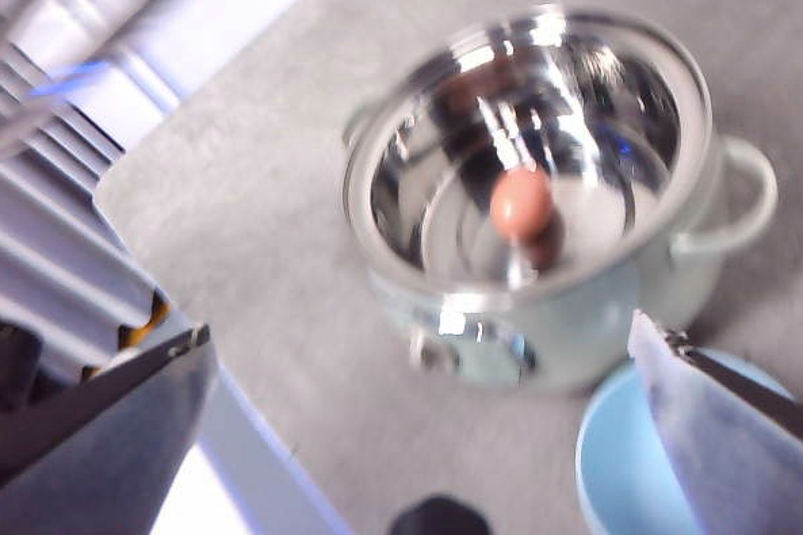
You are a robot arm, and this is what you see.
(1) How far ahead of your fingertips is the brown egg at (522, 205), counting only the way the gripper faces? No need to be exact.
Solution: 27 cm
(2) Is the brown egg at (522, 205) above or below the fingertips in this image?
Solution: above
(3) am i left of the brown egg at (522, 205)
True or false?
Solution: true
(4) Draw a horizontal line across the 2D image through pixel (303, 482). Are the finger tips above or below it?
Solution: above
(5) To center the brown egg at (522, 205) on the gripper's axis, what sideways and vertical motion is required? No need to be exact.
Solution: right by 6 cm, down by 6 cm
